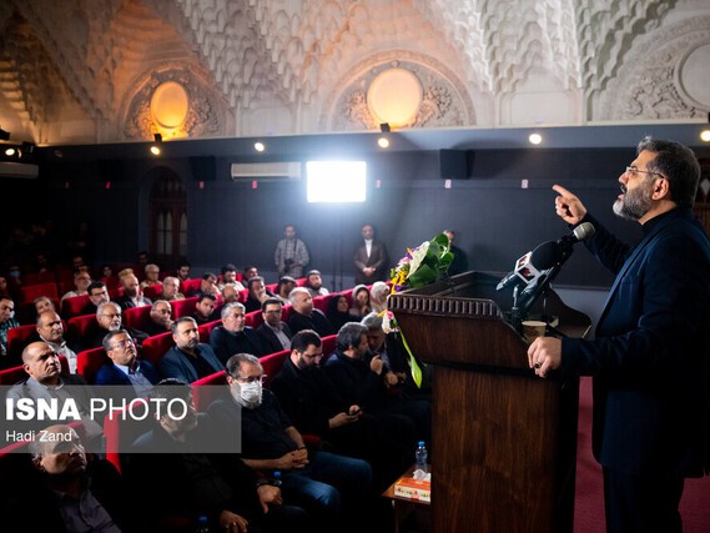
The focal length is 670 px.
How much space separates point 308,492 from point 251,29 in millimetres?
9244

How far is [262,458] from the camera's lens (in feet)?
12.7

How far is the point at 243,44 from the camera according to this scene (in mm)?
11528

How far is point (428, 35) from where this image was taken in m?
10.9

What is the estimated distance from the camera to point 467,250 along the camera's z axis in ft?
35.4

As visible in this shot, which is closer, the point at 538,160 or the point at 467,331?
the point at 467,331

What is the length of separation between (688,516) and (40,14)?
1348cm

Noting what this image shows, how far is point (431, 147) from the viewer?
10.9 m

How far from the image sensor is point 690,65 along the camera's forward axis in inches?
361

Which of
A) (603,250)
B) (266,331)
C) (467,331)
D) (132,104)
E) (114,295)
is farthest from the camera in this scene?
(132,104)

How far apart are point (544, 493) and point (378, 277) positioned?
9.50m

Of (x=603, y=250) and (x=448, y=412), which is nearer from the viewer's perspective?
(x=448, y=412)

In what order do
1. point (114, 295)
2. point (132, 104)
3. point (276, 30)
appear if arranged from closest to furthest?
1. point (114, 295)
2. point (276, 30)
3. point (132, 104)

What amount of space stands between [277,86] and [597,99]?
5312mm

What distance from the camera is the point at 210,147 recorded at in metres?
12.6

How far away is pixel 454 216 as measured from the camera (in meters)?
10.9

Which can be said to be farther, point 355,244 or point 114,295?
point 355,244

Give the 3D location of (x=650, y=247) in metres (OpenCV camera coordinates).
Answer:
(0.80, -0.05, 1.80)

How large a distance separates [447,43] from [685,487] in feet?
26.6

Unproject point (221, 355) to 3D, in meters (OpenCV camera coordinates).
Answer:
(-1.18, 0.79, 5.91)

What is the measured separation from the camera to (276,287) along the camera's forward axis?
31.9 ft

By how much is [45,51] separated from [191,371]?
11618 millimetres

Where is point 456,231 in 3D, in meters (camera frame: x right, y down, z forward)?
(1.66, -0.57, 10.93)
